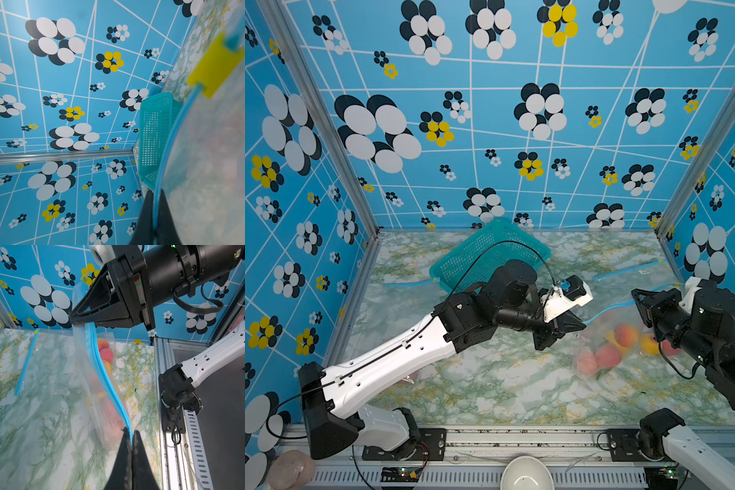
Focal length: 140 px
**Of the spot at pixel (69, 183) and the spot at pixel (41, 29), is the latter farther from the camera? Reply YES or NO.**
NO

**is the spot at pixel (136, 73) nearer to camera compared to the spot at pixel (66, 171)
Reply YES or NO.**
YES

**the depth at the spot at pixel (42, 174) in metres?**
0.870m

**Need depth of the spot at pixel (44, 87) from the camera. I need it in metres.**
0.631m

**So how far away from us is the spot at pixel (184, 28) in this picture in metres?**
0.527m

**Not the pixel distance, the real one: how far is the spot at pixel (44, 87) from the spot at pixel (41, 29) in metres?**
0.210m

